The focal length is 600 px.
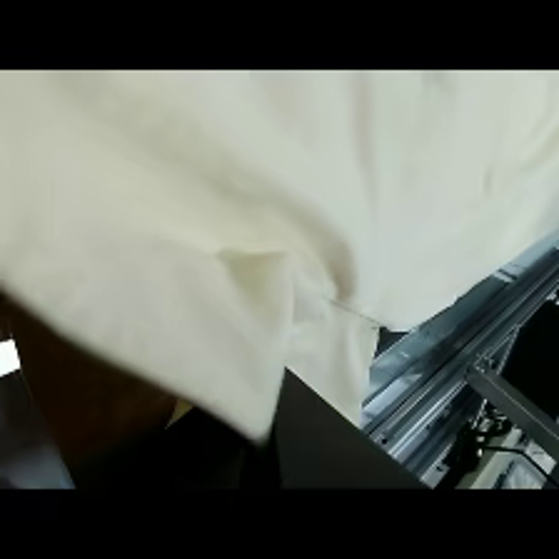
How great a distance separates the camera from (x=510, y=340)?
625 millimetres

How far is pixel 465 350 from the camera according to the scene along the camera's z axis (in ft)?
1.811

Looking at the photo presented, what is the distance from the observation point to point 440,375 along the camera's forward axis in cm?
51.5

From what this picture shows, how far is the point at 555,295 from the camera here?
0.712m

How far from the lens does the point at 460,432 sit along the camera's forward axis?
64.0 cm

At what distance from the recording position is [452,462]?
66.5 centimetres

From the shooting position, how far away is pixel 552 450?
51.9 centimetres
